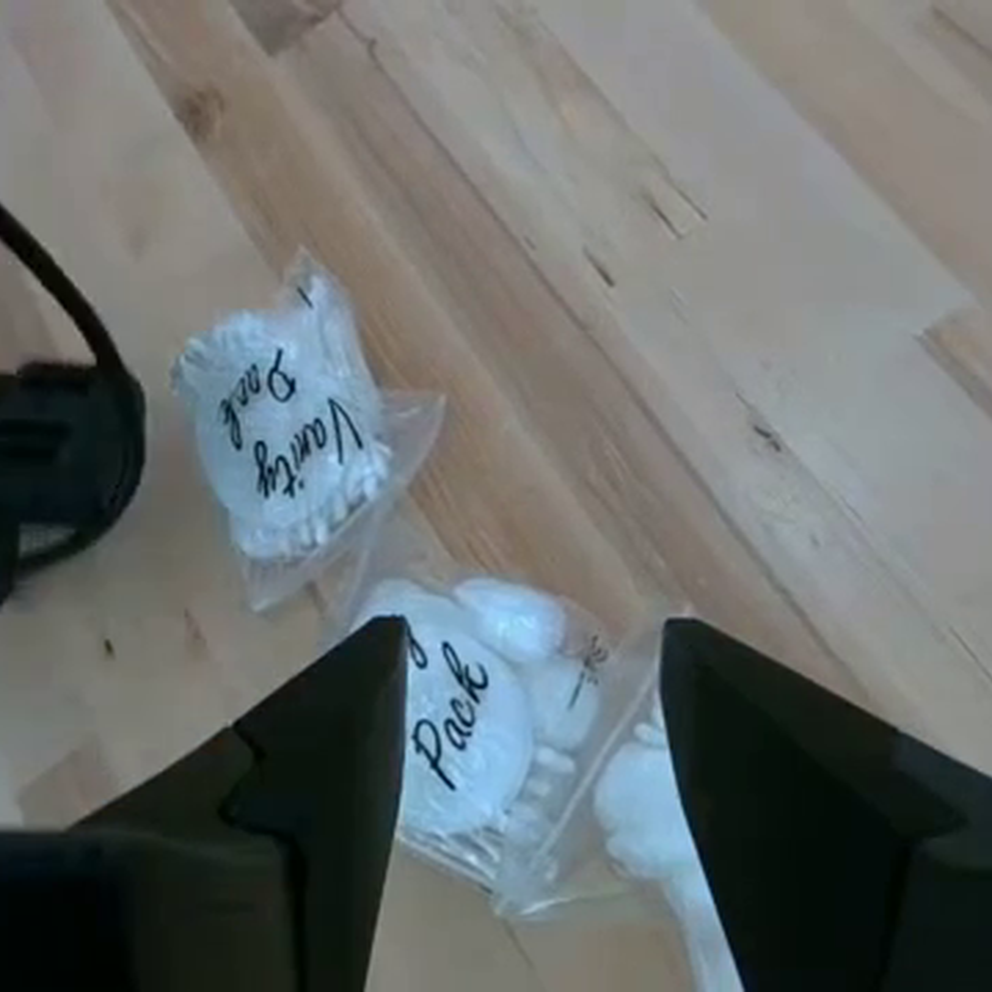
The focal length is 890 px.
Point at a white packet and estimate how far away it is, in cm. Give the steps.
Pixel: (318, 442)
Opposite edges: (213, 328), (372, 533)
Span in pixels = sqrt((372 - 213)**2 + (533 - 328)**2) = 259 px
Actual span ~ 8.2 cm
Distance = focal length * actual span / span in pixels = 890 * 8.2 / 259 = 28.2 cm
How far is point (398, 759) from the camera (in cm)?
9.7
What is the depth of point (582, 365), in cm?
29.3
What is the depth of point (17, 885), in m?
0.035
